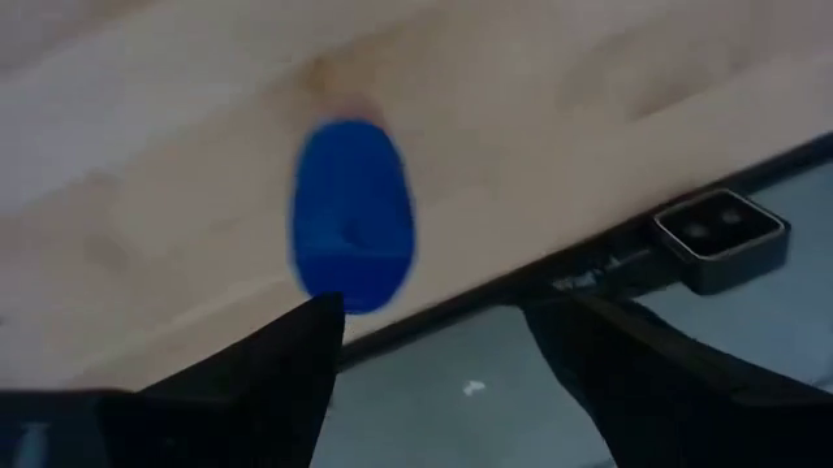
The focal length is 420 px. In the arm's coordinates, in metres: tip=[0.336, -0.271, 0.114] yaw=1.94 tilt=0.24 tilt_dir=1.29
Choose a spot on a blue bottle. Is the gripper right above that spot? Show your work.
Blue bottle: at (353, 215)
Where the gripper would land: (393, 163)
Offset right in the image ~ -0.024 m
Offset up in the image ~ 0.011 m (measured parallel to the ground, though from here the point appears below the landing spot)
Image right, in the arm's axes = (cos(yaw), sin(yaw)) = (cos(1.94), sin(1.94)) = (-0.361, 0.933)
Image up, in the arm's axes = (-sin(yaw), cos(yaw)) = (-0.933, -0.361)
Move = offset right * image right + offset up * image up = -0.024 * (-0.361, 0.933) + 0.011 * (-0.933, -0.361) = (-0.002, -0.026) m
New position = tip + move = (0.336, -0.271) + (-0.002, -0.026) = (0.334, -0.297) m
Distance to move = sqrt((-0.002)**2 + (-0.026)**2) = 0.026 m
Lined up (within 0.02 m)? 0.026 >= 0.02, so no
